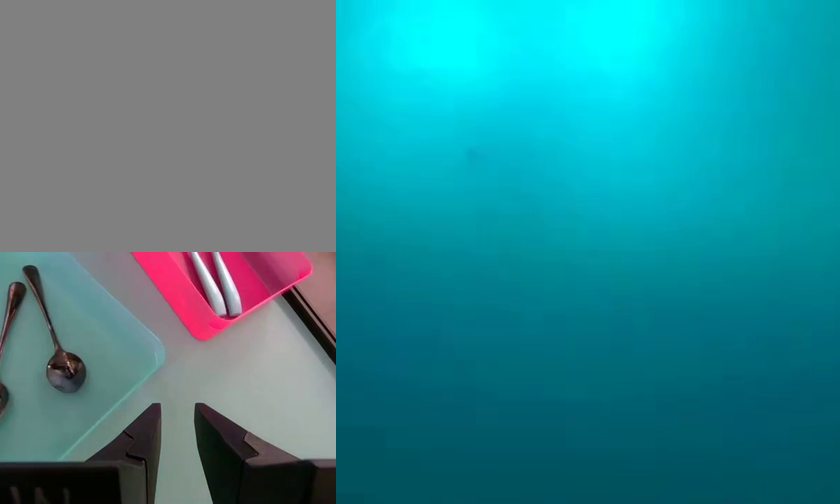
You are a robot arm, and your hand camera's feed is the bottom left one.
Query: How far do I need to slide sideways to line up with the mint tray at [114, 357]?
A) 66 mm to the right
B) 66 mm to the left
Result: B) 66 mm to the left
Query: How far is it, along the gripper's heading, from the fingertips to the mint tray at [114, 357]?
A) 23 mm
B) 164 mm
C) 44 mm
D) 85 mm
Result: B) 164 mm
